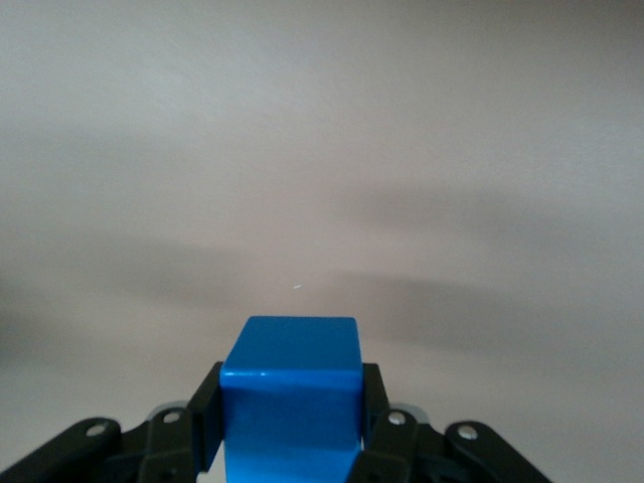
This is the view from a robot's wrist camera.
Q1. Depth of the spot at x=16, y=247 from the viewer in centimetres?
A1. The depth is 34.2 centimetres.

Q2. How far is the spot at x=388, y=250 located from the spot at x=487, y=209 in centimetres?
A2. Around 8.2 centimetres, point to point.

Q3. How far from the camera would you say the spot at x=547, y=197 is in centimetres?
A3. Approximately 29.6 centimetres.

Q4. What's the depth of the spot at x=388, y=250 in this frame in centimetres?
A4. Around 31.6 centimetres.

